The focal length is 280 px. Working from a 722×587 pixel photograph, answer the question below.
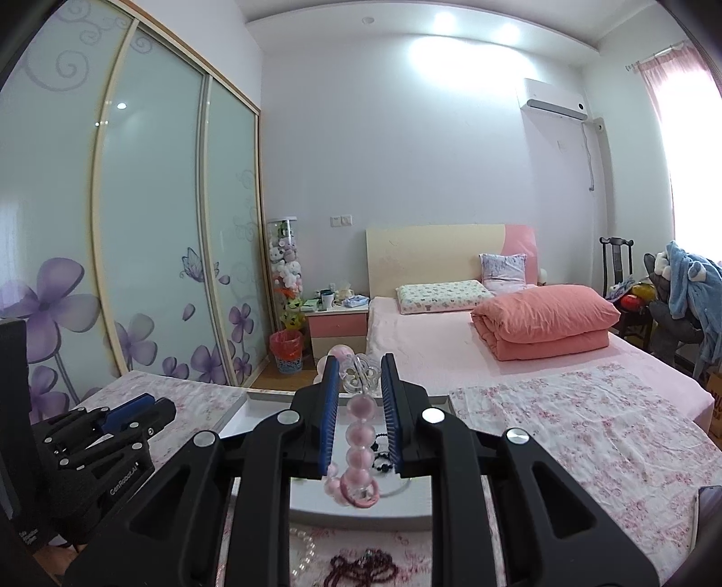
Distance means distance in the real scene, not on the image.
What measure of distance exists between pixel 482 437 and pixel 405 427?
0.026 m

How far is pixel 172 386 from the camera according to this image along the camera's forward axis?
18.82 inches

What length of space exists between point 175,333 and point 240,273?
2.583ft

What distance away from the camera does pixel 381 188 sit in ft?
7.153

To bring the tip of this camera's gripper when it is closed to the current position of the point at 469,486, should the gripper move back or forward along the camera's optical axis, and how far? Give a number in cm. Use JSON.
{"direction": "back", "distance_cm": 7.9}

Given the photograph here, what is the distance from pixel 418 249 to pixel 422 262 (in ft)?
0.343

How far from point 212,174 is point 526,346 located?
1988 millimetres

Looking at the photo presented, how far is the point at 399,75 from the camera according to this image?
1936mm

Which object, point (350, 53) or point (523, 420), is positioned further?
point (350, 53)

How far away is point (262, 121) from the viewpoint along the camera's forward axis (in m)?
2.098

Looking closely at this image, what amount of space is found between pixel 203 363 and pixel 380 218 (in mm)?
1697

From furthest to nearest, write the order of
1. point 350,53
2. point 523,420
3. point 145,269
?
point 350,53
point 145,269
point 523,420

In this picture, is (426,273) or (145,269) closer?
(145,269)

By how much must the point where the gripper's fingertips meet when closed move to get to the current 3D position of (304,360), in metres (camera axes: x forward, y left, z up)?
(2.076, 0.455, -0.511)

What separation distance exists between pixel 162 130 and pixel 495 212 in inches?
98.00

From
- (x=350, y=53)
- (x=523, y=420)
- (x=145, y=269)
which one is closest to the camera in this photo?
(x=523, y=420)

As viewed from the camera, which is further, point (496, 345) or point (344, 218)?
point (344, 218)

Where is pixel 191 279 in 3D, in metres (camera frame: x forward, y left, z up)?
(1.352, 0.942, 0.079)

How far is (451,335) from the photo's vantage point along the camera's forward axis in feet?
4.746

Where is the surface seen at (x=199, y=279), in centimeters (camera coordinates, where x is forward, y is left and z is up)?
(141.9, 93.1, 8.2)

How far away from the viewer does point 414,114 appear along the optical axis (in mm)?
2020

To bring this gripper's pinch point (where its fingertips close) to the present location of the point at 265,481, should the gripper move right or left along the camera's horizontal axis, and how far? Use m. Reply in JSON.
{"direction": "left", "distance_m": 0.024}

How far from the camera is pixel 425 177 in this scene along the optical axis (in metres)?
2.136

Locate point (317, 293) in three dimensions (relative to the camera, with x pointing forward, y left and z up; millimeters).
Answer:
(2371, 363, -2)

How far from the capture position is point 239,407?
15.40 inches

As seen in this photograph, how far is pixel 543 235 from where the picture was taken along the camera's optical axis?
84.48 inches

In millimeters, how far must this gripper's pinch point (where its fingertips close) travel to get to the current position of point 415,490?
224
